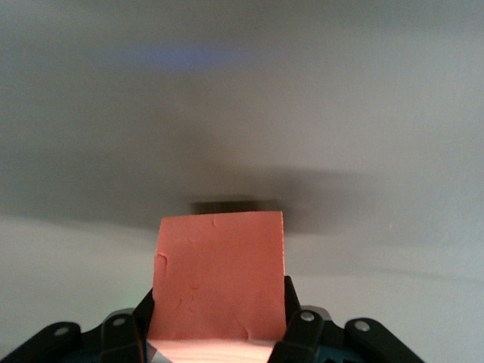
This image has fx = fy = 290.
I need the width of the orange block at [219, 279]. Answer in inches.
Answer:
~2.3 in.
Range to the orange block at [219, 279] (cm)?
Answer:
~13.2 cm.
